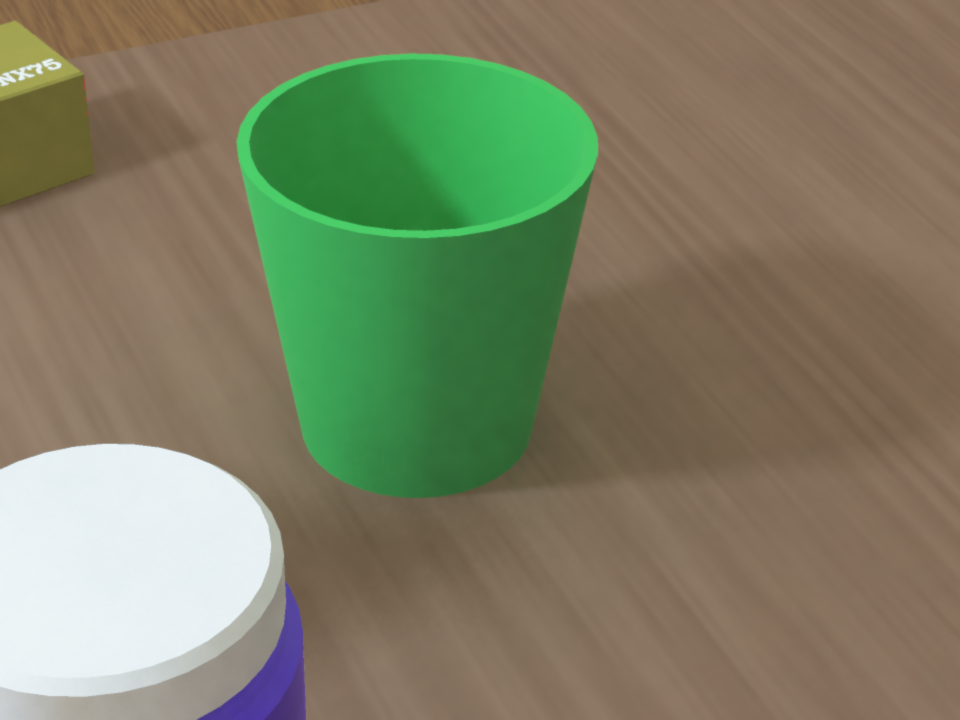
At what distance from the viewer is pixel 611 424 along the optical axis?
57.2 cm

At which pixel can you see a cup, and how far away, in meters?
[413, 309], 0.498 meters

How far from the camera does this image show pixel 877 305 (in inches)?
24.40

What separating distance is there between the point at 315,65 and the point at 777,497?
263 mm

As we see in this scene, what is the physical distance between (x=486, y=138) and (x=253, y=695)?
241mm

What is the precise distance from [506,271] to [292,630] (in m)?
0.156

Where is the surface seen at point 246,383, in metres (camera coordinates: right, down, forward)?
(-0.064, 0.006, 0.583)

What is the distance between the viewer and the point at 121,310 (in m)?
0.610

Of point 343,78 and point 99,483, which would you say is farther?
point 343,78

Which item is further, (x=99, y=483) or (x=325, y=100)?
(x=325, y=100)

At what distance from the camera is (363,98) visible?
553 millimetres

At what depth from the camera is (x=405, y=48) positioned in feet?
2.432

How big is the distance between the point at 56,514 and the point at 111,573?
0.060ft

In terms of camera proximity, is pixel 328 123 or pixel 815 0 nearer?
pixel 328 123

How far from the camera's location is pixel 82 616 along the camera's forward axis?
1.106 feet

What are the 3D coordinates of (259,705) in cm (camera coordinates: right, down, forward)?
(-3.6, 5.6, 34.8)

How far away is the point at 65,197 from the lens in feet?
2.160

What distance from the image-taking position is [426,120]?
0.559 m
